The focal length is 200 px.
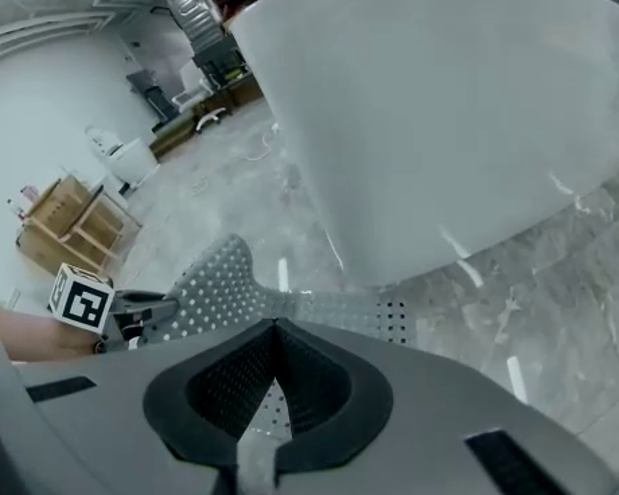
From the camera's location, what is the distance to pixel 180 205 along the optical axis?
3.830 ft

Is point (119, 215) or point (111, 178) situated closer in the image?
point (119, 215)

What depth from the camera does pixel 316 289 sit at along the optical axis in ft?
1.91

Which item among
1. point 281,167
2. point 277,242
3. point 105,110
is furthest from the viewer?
point 105,110

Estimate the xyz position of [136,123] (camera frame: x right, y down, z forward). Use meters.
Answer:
(-2.791, -1.978, 2.217)

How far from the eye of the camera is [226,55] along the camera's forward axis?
186.3cm

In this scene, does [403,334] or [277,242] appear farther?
[277,242]

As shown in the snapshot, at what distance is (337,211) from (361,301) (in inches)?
11.19

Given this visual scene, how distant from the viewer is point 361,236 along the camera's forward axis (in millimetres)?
374

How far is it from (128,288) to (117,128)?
2.85 metres

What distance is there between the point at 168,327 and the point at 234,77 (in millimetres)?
3030

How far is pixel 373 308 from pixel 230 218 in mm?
707

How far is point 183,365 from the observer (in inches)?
2.42

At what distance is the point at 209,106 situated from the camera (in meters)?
2.19

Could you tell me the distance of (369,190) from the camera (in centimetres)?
28.7

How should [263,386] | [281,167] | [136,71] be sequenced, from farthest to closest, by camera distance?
1. [136,71]
2. [281,167]
3. [263,386]

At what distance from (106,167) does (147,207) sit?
146.6 cm

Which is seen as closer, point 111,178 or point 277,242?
point 277,242

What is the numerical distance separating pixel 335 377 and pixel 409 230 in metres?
0.35

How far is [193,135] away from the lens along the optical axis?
91.79 inches

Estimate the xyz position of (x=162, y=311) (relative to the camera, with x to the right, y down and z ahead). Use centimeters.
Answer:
(-24.0, 11.6, 28.7)

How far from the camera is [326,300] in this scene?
1.811 feet

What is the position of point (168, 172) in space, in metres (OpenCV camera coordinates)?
(-1.461, -0.756, 1.727)
